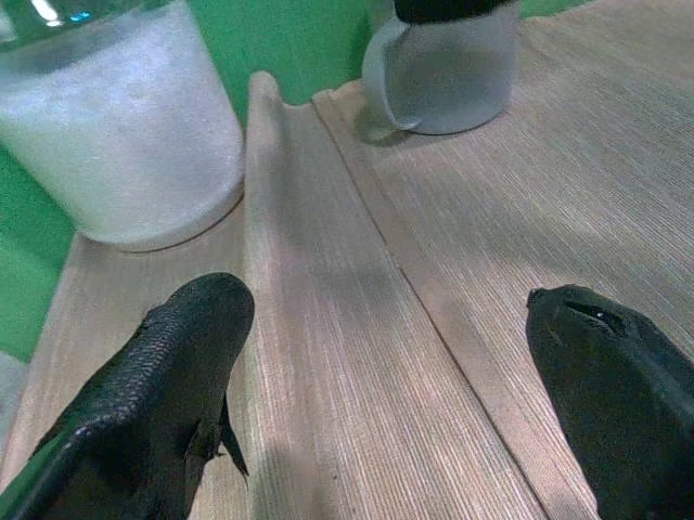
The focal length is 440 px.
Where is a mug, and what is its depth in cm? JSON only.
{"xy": [437, 78], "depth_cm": 24.9}
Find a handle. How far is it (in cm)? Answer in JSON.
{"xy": [394, 29], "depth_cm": 23.1}
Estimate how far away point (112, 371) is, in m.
0.062
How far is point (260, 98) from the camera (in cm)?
29.3
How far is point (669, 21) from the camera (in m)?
0.329
